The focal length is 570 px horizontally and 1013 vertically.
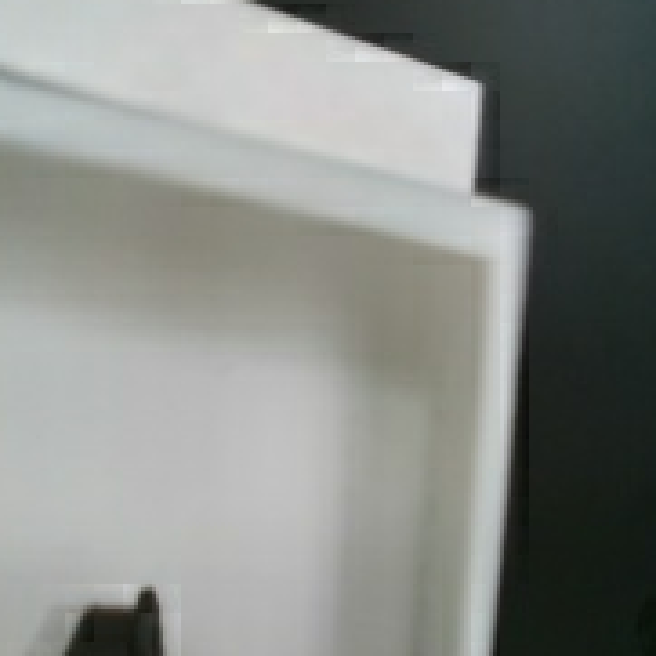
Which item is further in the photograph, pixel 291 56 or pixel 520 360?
pixel 520 360

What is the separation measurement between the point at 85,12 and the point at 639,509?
202 millimetres

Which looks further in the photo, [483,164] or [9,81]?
[483,164]

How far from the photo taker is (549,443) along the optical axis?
0.200 metres

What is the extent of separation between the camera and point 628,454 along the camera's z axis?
20.3 centimetres

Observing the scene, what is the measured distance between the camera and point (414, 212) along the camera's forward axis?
0.161 m

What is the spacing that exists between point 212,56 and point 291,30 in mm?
21

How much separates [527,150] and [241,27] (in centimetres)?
9.8

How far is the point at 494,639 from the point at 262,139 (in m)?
0.130

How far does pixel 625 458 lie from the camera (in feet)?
0.666

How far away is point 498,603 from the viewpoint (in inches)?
7.99

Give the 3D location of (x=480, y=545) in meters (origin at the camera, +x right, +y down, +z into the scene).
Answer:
(0.054, 0.043, 0.199)

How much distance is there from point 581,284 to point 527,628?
0.073 metres

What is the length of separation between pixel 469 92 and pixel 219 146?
0.229 feet

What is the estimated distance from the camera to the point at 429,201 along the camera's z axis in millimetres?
162

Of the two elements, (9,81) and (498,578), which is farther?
(498,578)

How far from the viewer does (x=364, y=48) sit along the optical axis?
0.511 ft

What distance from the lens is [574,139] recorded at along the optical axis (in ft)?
0.628

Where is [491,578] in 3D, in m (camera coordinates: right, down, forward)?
(0.058, 0.050, 0.201)

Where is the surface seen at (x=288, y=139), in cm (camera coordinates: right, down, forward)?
(-1.1, -2.9, 15.6)

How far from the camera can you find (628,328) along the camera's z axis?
0.652 ft
